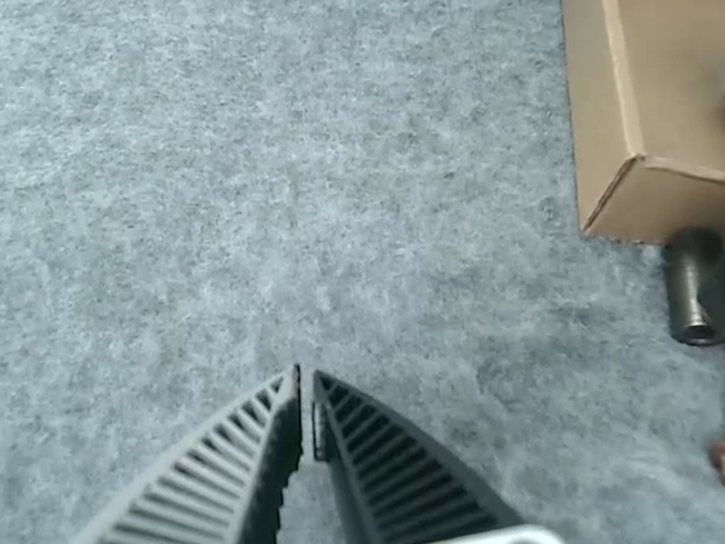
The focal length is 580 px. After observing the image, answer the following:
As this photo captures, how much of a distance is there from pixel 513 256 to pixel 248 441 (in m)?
0.124

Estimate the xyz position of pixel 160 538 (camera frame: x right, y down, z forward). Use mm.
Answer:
(-29, 38, 83)

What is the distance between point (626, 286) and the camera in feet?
0.637

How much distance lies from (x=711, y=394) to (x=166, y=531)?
163 millimetres

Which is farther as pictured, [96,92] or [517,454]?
[96,92]

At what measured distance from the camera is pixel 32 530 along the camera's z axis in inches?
6.23

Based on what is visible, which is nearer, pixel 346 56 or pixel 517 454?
pixel 517 454

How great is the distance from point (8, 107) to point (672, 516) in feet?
0.879

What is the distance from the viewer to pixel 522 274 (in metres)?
0.195

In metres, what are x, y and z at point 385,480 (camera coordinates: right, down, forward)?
(0.004, 0.034, 0.095)

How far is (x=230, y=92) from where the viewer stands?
23.5 centimetres

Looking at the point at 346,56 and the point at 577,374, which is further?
the point at 346,56

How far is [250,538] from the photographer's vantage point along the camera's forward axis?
0.085 meters

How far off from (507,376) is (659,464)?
0.048 meters

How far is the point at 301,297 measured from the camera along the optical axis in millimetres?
190

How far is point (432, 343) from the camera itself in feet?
0.599

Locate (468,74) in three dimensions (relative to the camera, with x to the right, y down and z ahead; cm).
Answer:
(4.3, -8.1, 24.2)

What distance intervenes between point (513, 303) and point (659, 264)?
0.054 metres

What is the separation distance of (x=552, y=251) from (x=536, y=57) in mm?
95

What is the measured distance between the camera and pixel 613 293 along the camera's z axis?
0.193 m

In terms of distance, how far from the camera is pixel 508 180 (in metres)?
0.215
